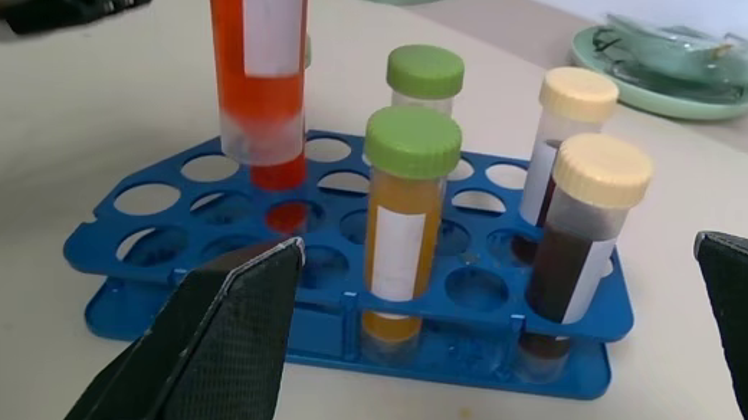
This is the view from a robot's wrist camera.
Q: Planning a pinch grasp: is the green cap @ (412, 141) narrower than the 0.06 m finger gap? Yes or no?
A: Yes
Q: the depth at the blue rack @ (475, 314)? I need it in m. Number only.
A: 0.226
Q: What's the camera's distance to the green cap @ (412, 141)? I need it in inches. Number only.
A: 7.4
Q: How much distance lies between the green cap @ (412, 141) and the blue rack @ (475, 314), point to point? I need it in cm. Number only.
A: 7.7
